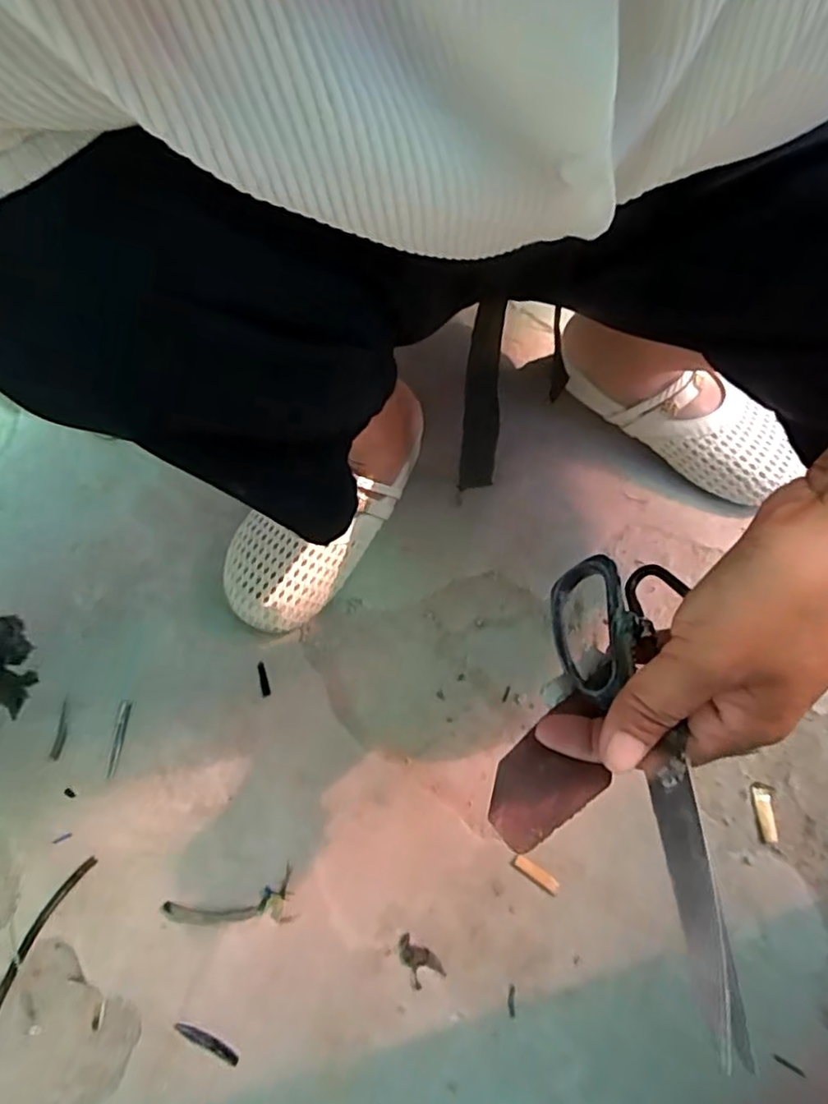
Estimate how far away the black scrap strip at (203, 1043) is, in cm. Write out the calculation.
Opposite edges: (175, 1023), (239, 1060)
True span ≈ 4.9 cm
Apparent span = √((239 - 175)² + (1060 - 1023)²) = 74 px
Focal length ≈ 650 px
Depth = focal length × true span / apparent span = 650 × 4.9 / 74 = 43.0 cm
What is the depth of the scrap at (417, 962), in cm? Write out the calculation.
Opposite edges: (398, 941), (421, 988)
True span ≈ 3.6 cm
Apparent span = √((421 - 398)² + (988 - 941)²) = 52 px
Depth = focal length × true span / apparent span = 650 × 3.6 / 52 = 45.0 cm
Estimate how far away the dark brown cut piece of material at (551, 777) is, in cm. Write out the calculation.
Opposite edges: (488, 814), (601, 713)
True span ≈ 6.4 cm
Apparent span = √((601 - 488)² + (814 - 713)²) = 152 px
Depth = focal length × true span / apparent span = 650 × 6.4 / 152 = 27.4 cm
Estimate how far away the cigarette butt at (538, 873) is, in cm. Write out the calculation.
Opposite edges: (514, 857), (558, 891)
True span ≈ 4.0 cm
Apparent span = √((558 - 514)² + (891 - 857)²) = 56 px
Depth = focal length × true span / apparent span = 650 × 4.0 / 56 = 46.4 cm
